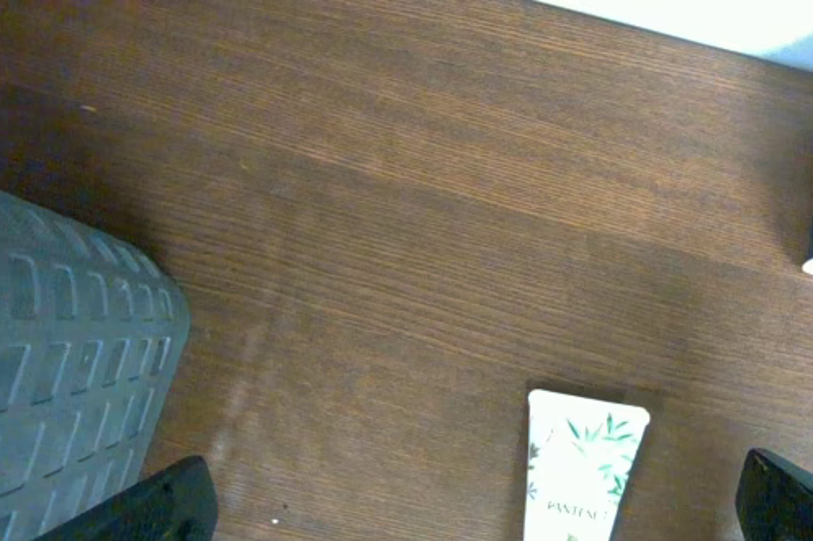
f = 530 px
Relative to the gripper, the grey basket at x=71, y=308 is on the left.
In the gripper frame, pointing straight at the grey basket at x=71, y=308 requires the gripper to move down.
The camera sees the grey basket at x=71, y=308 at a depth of 8.5 in.
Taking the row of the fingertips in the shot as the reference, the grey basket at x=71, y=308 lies above it.
